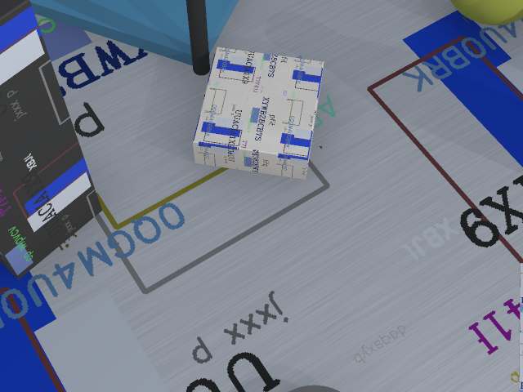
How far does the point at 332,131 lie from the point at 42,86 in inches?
9.04

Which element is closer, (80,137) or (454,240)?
(454,240)

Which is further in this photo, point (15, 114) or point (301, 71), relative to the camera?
point (301, 71)

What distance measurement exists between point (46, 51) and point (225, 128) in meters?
0.168

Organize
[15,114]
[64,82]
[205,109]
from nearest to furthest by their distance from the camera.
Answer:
[15,114] < [205,109] < [64,82]

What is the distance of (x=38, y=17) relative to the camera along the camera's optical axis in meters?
0.618

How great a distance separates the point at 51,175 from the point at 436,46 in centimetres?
30.9

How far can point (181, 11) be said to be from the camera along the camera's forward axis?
606 mm

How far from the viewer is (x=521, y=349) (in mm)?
495

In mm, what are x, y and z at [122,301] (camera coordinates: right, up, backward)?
(-88, -67, -507)

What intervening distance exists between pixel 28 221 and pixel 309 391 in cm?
19.2

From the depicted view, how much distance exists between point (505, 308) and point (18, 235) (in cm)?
30.3

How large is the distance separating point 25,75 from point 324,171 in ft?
0.757

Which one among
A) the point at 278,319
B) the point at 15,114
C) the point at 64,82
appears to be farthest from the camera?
the point at 64,82

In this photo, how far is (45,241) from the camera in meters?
0.507

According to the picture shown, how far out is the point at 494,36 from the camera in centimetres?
61.5

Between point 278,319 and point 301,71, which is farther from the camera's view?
point 301,71

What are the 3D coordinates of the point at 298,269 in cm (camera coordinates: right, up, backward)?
(2.4, -4.8, -51.9)

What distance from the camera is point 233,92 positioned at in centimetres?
55.2

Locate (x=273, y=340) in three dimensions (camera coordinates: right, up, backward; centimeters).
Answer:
(0.7, -8.9, -49.6)

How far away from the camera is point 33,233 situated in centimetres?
49.0

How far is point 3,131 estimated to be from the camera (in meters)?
0.406

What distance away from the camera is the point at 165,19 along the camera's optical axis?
23.72 inches
